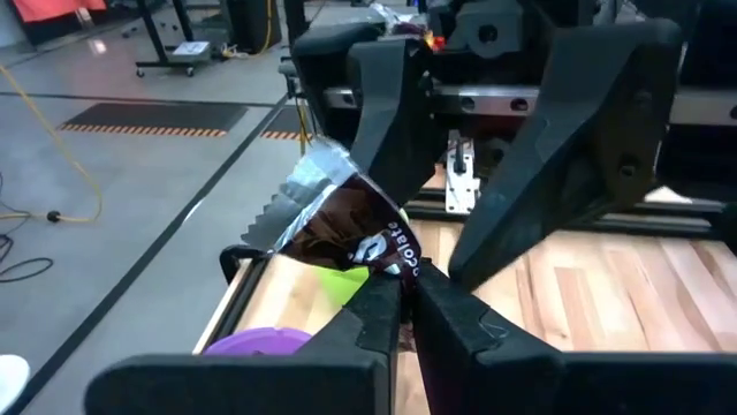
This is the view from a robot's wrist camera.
To bring the tool in line with the dark brown candy at <344, 225>, nudge it left.
According to the wrist camera, the dark brown candy at <344, 225> sits relative to the claw's center line at 2.2 centimeters up.
